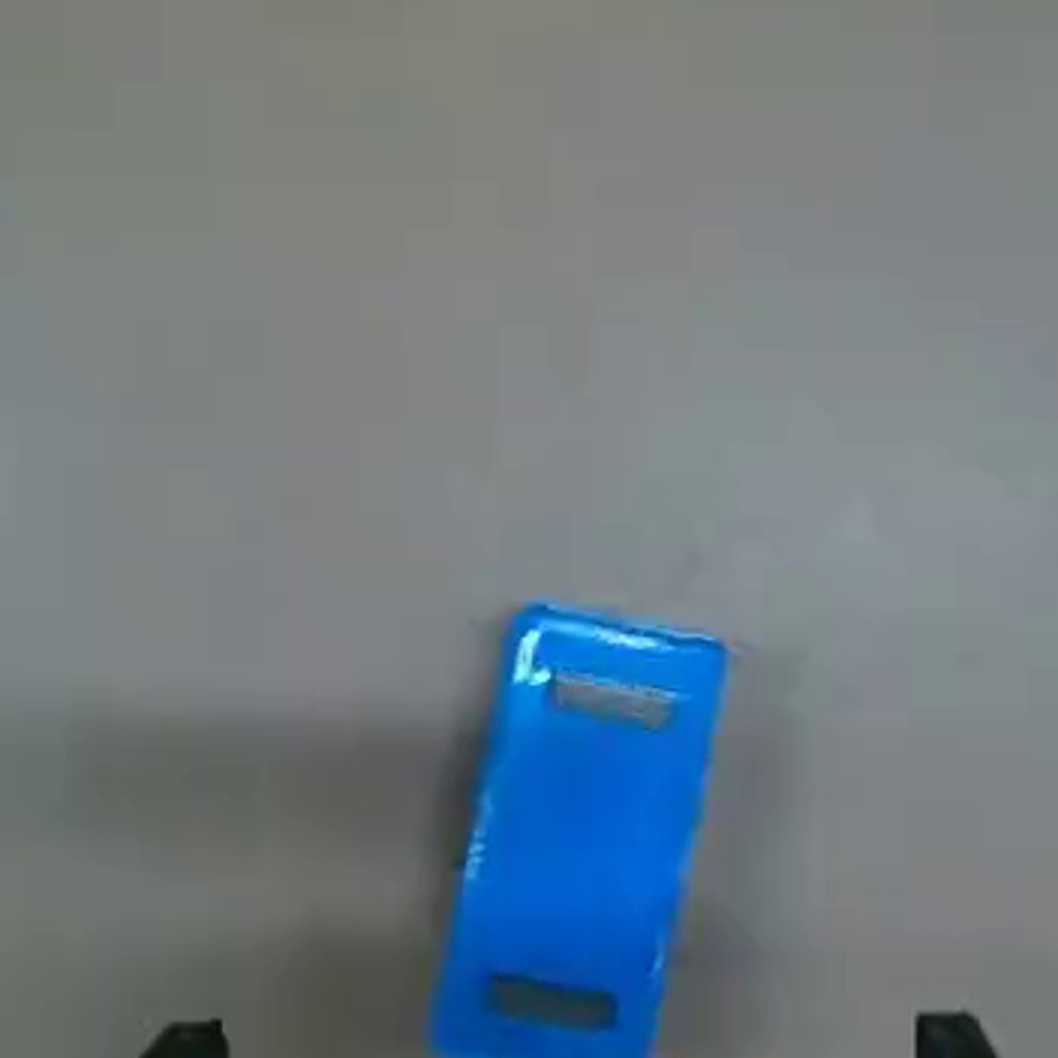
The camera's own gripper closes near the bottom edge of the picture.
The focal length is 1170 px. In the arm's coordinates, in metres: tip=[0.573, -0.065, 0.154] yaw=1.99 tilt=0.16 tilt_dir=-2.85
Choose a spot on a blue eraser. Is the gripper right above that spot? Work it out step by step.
Blue eraser: at (605, 701)
Spot straight below the gripper: (602, 873)
Gap right in the image ≈ 0.000 m
Gap up in the image ≈ 0.040 m
Image right, in the arm's axes = (cos(yaw), sin(yaw)) = (cos(1.99), sin(1.99)) = (-0.407, 0.913)
Image up, in the arm's axes = (-sin(yaw), cos(yaw)) = (-0.913, -0.407)
Move = gap right × image right + gap up × image up = 0.000 × (-0.407, 0.913) + 0.040 × (-0.913, -0.407) = (-0.037, -0.016) m
Goal = tip + move = (0.573, -0.065) + (-0.037, -0.016) = (0.536, -0.081) m
Distance to move = √((-0.037)² + (-0.016)²) = 0.040 m
Lined up (within 0.02 m)? 0.040 ≥ 0.02, so no
